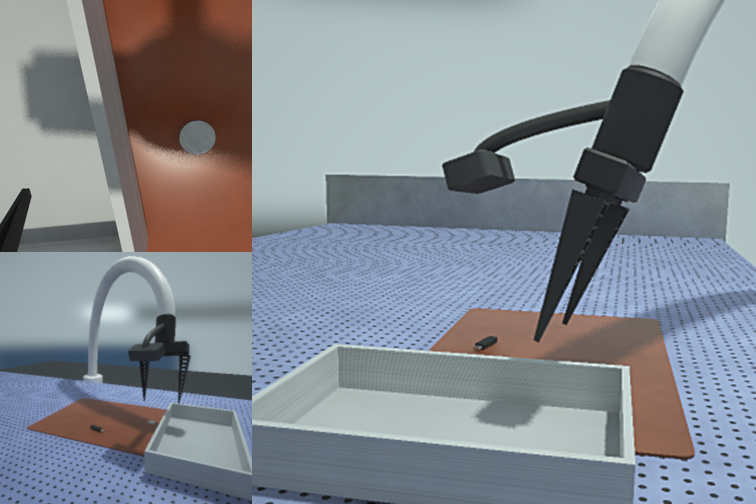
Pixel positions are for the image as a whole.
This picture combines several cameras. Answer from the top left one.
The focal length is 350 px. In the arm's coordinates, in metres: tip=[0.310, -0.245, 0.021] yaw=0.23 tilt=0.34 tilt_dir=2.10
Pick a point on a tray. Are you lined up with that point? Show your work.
Tray: at (23, 128)
Going straight down, the gripper lands at: (156, 135)
Error right in the picture ≈ -0.071 m
Error up in the picture ≈ 0.004 m
Picture right, in the arm's axes = (cos(yaw), sin(yaw)) = (cos(0.23), sin(0.23)) = (0.974, 0.228)
Picture up, in the arm's axes = (-sin(yaw), cos(yaw)) = (-0.228, 0.974)
Move = error right · picture right + error up · picture up = -0.071 · (0.974, 0.228) + 0.004 · (-0.228, 0.974) = (-0.070, -0.012) m
Target = tip + move = (0.310, -0.245) + (-0.070, -0.012) = (0.240, -0.257) m
Distance to move = √((-0.070)² + (-0.012)²) = 0.071 m
Lined up (within 0.02 m)? 0.071 ≥ 0.02, so no
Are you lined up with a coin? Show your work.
Coin: at (197, 137)
Going straight down, the gripper lands at: (156, 135)
Error right in the picture ≈ 0.022 m
Error up in the picture ≈ 0.000 m
Picture right, in the arm's axes = (cos(yaw), sin(yaw)) = (cos(0.23), sin(0.23)) = (0.974, 0.228)
Picture up, in the arm's axes = (-sin(yaw), cos(yaw)) = (-0.228, 0.974)
Move = error right · picture right + error up · picture up = 0.022 · (0.974, 0.228) + 0.000 · (-0.228, 0.974) = (0.021, 0.005) m
Target = tip + move = (0.310, -0.245) + (0.021, 0.005) = (0.331, -0.240) m
Distance to move = √(0.021² + 0.005²) = 0.022 m
Lined up (within 0.02 m)? 0.022 ≥ 0.02, so no
